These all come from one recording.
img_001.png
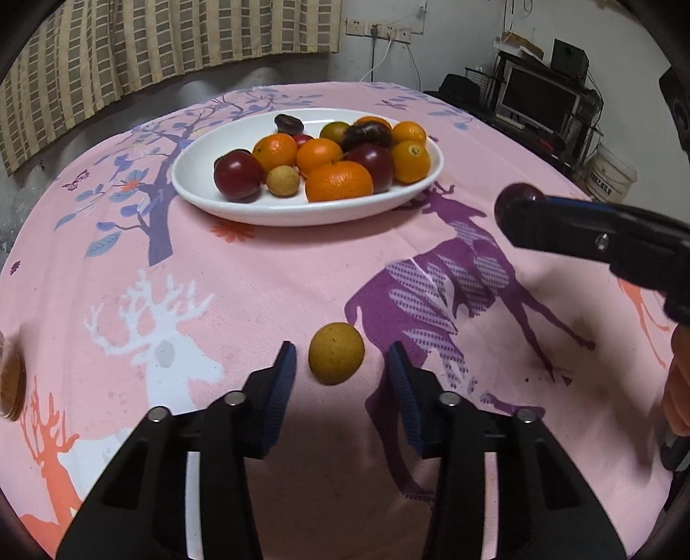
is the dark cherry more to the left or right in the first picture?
right

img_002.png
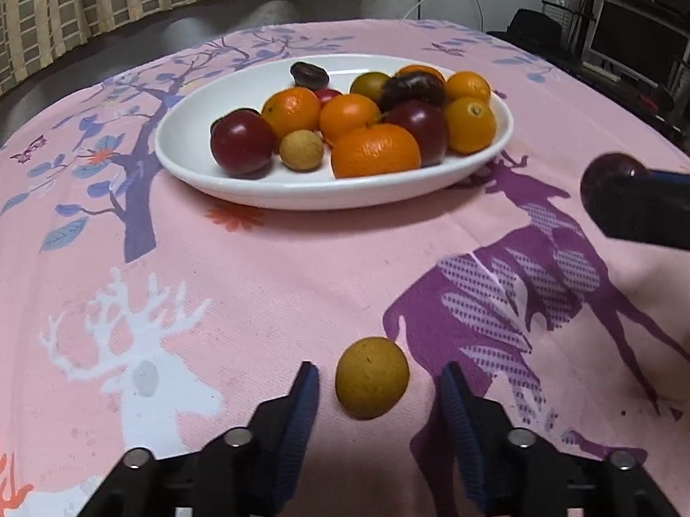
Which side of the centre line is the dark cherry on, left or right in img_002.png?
right

